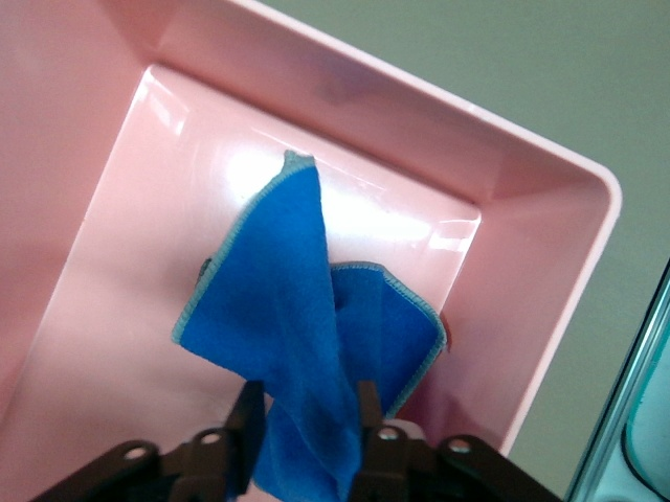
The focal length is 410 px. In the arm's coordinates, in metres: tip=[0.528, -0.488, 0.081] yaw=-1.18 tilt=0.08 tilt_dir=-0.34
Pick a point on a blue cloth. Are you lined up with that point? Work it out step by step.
Blue cloth: at (282, 281)
Spot straight below the gripper: (310, 391)
Error right in the picture ≈ -0.013 m
Error up in the picture ≈ 0.044 m
Picture right, in the arm's axes = (cos(yaw), sin(yaw)) = (cos(-1.18), sin(-1.18)) = (0.381, -0.925)
Picture up, in the arm's axes = (-sin(yaw), cos(yaw)) = (0.925, 0.381)
Move = error right × picture right + error up × picture up = -0.013 × (0.381, -0.925) + 0.044 × (0.925, 0.381) = (0.036, 0.029) m
New position = tip + move = (0.528, -0.488) + (0.036, 0.029) = (0.564, -0.459) m
Distance to move = √(0.036² + 0.029²) = 0.046 m
Lined up (within 0.02 m)? 0.046 ≥ 0.02, so no
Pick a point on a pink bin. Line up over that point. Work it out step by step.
Pink bin: at (544, 168)
Spot straight below the gripper: (310, 391)
Error right in the picture ≈ 0.095 m
Error up in the picture ≈ 0.093 m
Picture right, in the arm's axes = (cos(yaw), sin(yaw)) = (cos(-1.18), sin(-1.18)) = (0.381, -0.925)
Picture up, in the arm's axes = (-sin(yaw), cos(yaw)) = (0.925, 0.381)
Move = error right × picture right + error up × picture up = 0.095 × (0.381, -0.925) + 0.093 × (0.925, 0.381) = (0.122, -0.052) m
New position = tip + move = (0.528, -0.488) + (0.122, -0.052) = (0.650, -0.540) m
Distance to move = √(0.122² + (-0.052)²) = 0.133 m
Lined up before moving (within 0.02 m)? 0.133 ≥ 0.02, so no
